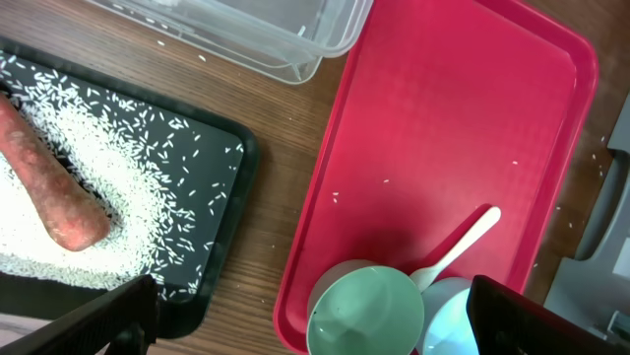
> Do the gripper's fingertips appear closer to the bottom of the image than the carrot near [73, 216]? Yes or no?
Yes.
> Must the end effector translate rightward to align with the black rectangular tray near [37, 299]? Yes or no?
No.
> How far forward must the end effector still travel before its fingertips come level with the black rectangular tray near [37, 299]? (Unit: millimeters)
110 millimeters.
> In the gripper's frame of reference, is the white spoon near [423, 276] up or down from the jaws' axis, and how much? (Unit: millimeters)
Down 180 millimeters.
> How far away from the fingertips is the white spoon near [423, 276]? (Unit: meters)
0.293 meters.
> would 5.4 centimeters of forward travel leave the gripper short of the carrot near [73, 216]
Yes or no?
Yes.
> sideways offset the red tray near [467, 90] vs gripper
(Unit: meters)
Right 0.163 meters.
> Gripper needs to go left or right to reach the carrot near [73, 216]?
Left.
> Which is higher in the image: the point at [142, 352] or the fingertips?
The fingertips.
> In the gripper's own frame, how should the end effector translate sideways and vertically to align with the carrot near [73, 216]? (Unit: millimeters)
Left 177 millimeters, down 54 millimeters.
